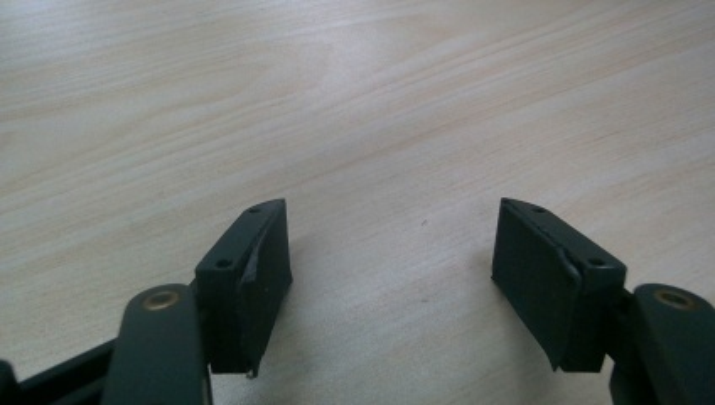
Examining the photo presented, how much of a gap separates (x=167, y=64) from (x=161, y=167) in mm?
56

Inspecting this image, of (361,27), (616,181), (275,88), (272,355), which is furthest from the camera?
(361,27)

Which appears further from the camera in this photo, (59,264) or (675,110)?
(675,110)

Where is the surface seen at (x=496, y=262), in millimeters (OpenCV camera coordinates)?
(40, 17, 105)

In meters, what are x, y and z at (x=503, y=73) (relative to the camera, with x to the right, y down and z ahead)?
(0.063, -0.056, 0.157)

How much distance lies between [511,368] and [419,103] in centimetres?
9.9

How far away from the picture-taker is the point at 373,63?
15.9 cm

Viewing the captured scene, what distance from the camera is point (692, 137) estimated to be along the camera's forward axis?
0.458 feet

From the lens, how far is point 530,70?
0.158m

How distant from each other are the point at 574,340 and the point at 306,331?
0.216 ft

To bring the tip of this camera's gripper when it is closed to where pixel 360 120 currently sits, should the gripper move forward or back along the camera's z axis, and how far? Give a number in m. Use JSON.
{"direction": "forward", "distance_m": 0.029}

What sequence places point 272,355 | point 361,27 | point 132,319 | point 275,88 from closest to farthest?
point 132,319 → point 272,355 → point 275,88 → point 361,27

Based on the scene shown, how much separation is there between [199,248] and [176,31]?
0.376 feet

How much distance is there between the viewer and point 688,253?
0.115 m

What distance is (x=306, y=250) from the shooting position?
115 millimetres

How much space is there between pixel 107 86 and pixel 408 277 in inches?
5.72

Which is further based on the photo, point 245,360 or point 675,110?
point 675,110

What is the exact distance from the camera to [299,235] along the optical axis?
118mm

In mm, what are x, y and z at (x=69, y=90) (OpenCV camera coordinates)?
(-119, -47, 150)

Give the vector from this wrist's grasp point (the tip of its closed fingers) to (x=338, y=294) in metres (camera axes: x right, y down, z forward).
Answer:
(-0.015, 0.020, -0.006)

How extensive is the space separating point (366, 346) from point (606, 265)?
62 mm

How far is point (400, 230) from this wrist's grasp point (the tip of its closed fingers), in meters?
0.007

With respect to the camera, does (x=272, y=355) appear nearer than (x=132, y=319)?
No

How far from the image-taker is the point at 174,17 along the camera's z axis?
175mm

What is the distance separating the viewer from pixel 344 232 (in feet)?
0.388

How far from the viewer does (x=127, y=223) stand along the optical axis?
119 mm

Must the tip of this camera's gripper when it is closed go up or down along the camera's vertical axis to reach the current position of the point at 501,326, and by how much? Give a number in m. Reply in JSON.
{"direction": "down", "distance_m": 0.028}
